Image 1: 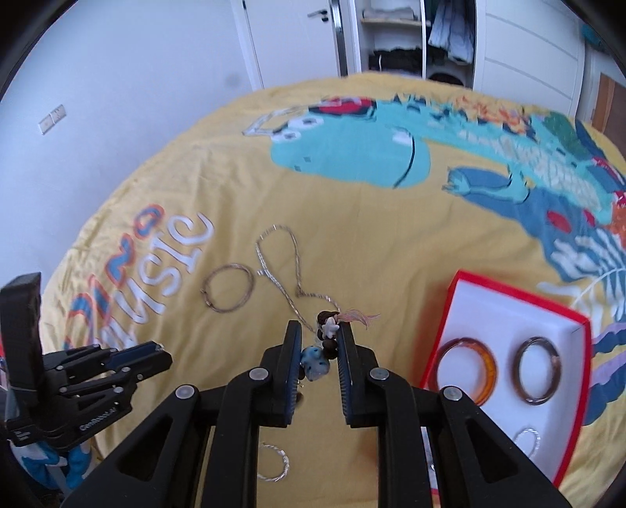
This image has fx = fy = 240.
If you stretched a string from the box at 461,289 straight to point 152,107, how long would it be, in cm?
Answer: Roughly 183.1 cm.
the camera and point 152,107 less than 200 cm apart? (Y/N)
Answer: Y.
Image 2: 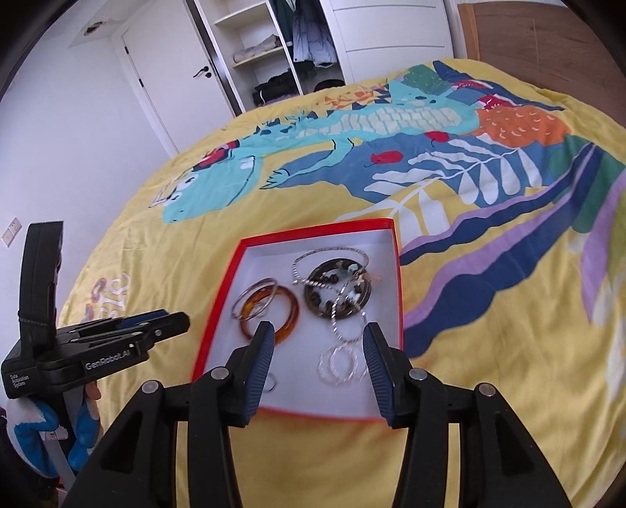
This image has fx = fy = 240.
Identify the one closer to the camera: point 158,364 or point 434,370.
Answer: Point 434,370.
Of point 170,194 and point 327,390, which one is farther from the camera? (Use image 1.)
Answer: Point 170,194.
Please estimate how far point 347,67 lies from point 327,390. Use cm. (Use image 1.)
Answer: Roughly 206.7 cm.
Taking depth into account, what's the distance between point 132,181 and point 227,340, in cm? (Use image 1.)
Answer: Roughly 65.8 cm.
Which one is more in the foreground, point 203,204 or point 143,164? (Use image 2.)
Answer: Point 203,204.
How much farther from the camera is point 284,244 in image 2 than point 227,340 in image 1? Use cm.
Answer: 7.4 cm.
